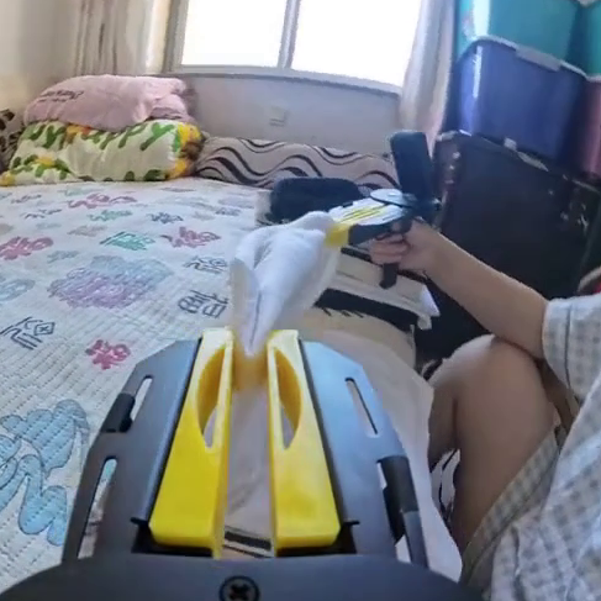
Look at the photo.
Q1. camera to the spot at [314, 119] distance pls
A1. about 187 centimeters

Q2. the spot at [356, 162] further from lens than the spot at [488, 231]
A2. yes

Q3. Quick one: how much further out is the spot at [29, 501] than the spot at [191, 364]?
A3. about 11 centimeters

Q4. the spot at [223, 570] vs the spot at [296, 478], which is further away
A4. the spot at [296, 478]

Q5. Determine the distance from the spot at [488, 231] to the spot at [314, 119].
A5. about 119 centimeters

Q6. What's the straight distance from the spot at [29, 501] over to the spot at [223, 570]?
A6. about 30 centimeters

